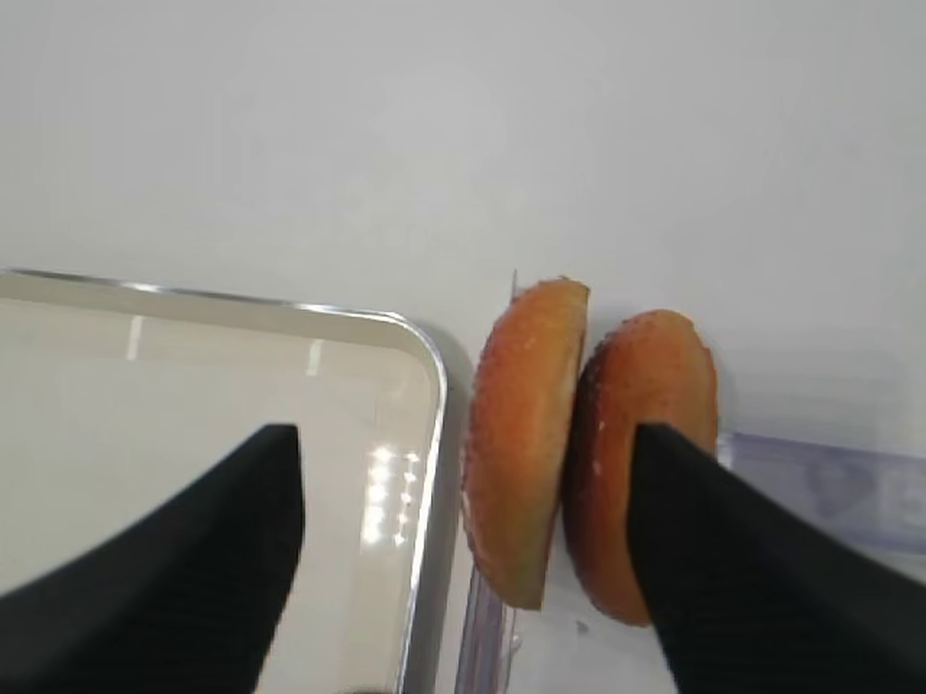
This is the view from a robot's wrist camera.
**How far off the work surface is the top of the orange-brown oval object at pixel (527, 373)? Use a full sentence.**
The top of the orange-brown oval object at pixel (527, 373) is 112 millimeters above the work surface.

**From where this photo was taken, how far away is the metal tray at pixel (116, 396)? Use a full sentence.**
The depth at the metal tray at pixel (116, 396) is 311 millimeters.

